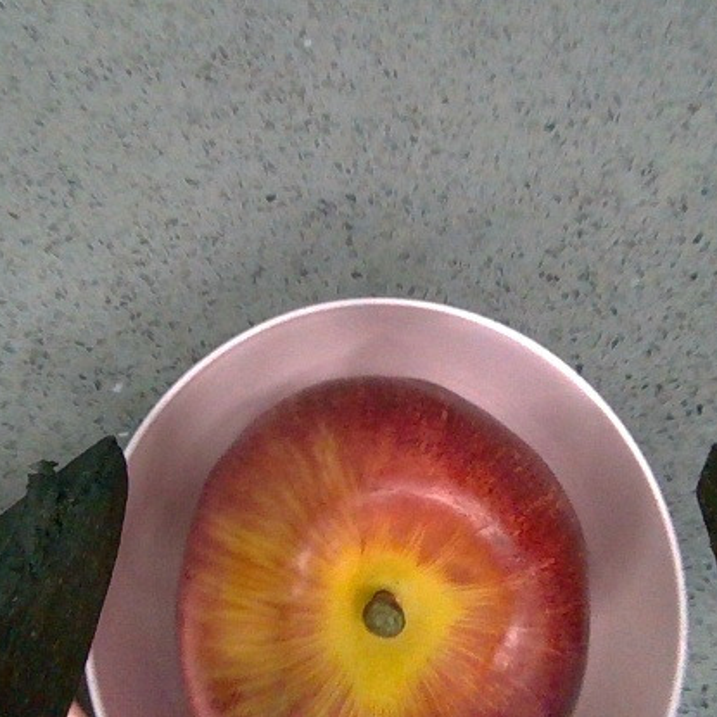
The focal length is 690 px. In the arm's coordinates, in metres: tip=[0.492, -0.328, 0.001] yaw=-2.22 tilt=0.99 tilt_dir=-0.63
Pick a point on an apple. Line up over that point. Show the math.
Apple: at (382, 590)
Spot straight below the gripper: (406, 482)
Error right in the picture ≈ -0.004 m
Error up in the picture ≈ -0.016 m
Picture right, in the arm's axes = (cos(yaw), sin(yaw)) = (cos(-2.22), sin(-2.22)) = (-0.605, -0.797)
Picture up, in the arm's axes = (-sin(yaw), cos(yaw)) = (0.797, -0.605)
Move = error right * picture right + error up * picture up = -0.004 * (-0.605, -0.797) + (-0.016) * (0.797, -0.605) = (-0.010, 0.013) m
Goal = tip + move = (0.492, -0.328) + (-0.010, 0.013) = (0.482, -0.315) m
Length of the move = sqrt((-0.010)^2 + 0.013^2) = 0.016 m
Lined up to begin with (within 0.02 m)? 0.016 < 0.02, so yes
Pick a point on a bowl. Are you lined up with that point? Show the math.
Bowl: at (363, 337)
Spot straight below the gripper: (406, 482)
Error right in the picture ≈ -0.006 m
Error up in the picture ≈ 0.043 m
Picture right, in the arm's axes = (cos(yaw), sin(yaw)) = (cos(-2.22), sin(-2.22)) = (-0.605, -0.797)
Picture up, in the arm's axes = (-sin(yaw), cos(yaw)) = (0.797, -0.605)
Move = error right * picture right + error up * picture up = -0.006 * (-0.605, -0.797) + 0.043 * (0.797, -0.605) = (0.038, -0.021) m
Goal = tip + move = (0.492, -0.328) + (0.038, -0.021) = (0.530, -0.349) m
Length of the move = sqrt(0.038^2 + (-0.021)^2) = 0.043 m
Lined up (within 0.02 m)? 0.043 >= 0.02, so no
